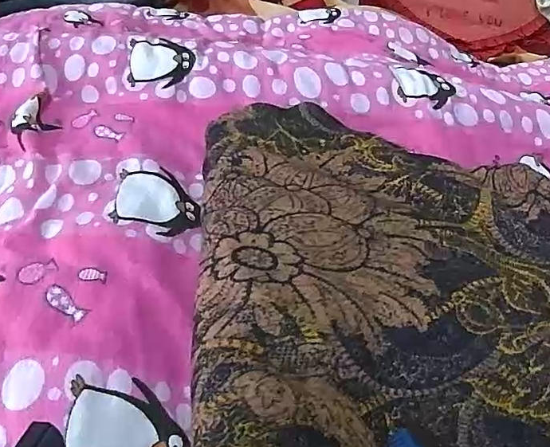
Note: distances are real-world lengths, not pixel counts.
spatial distance the point at (497, 156) to the point at (394, 146) - 4.3 inches
distant one of the point at (92, 204), the point at (497, 156) - the point at (497, 156)
farther item, the point at (365, 291) vs the point at (394, 159) - the point at (394, 159)
line length the point at (365, 291) to the point at (164, 209) - 4.6 inches
shallower of the point at (164, 209) and the point at (529, 280) - the point at (529, 280)
